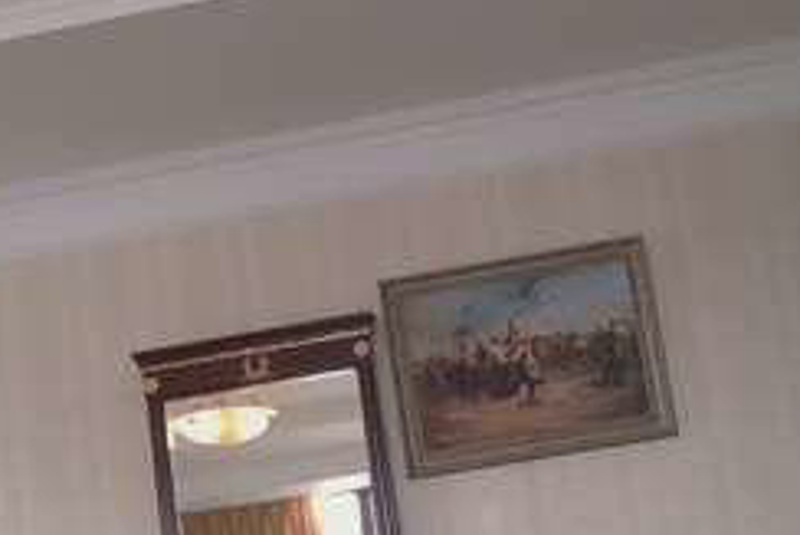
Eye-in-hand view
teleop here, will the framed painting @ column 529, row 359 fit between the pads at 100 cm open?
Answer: Yes.
